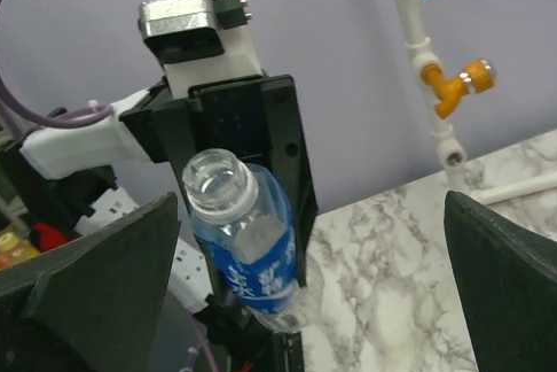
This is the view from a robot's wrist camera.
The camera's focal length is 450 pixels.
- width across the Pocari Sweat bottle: 4.6 centimetres.
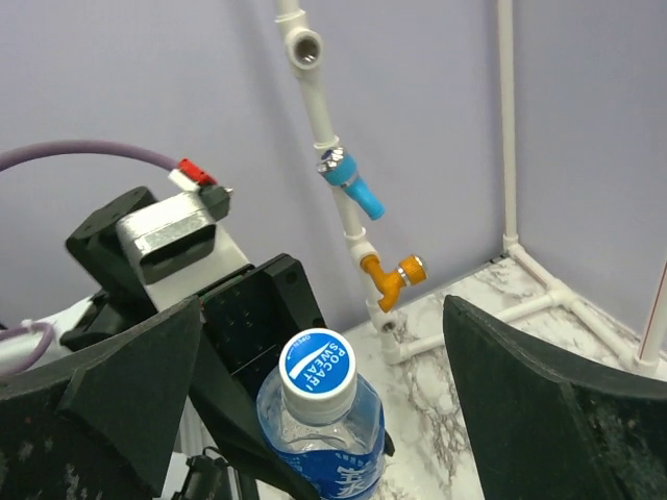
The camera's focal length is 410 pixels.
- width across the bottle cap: 2.8 centimetres.
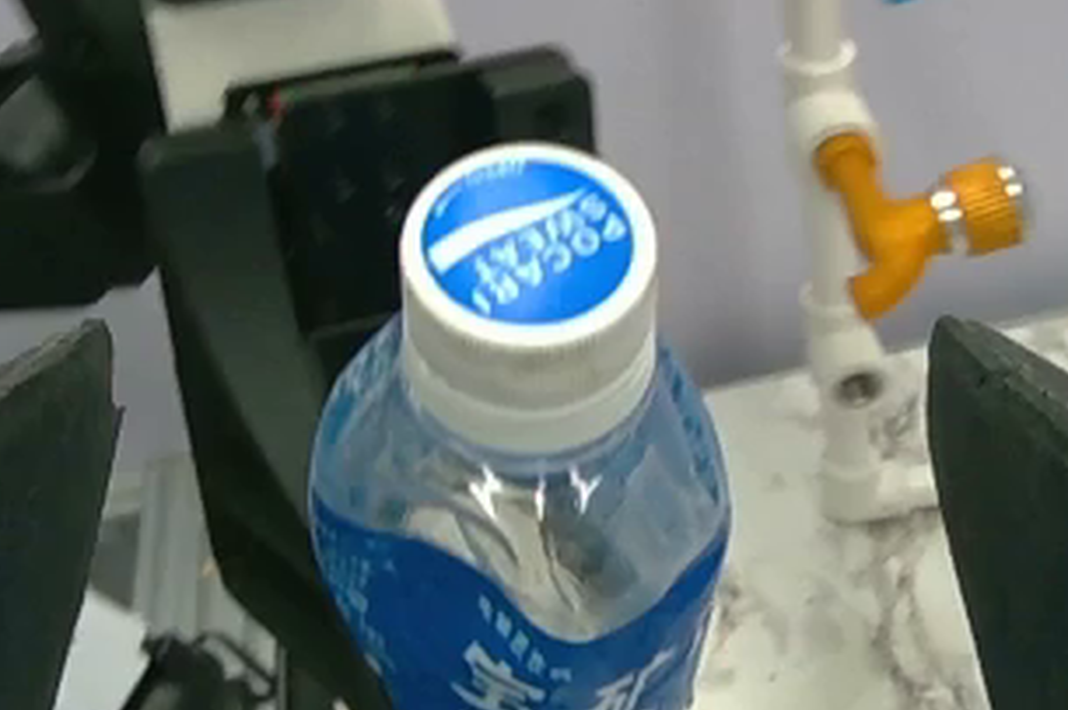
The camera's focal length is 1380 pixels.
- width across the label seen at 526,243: 2.4 centimetres.
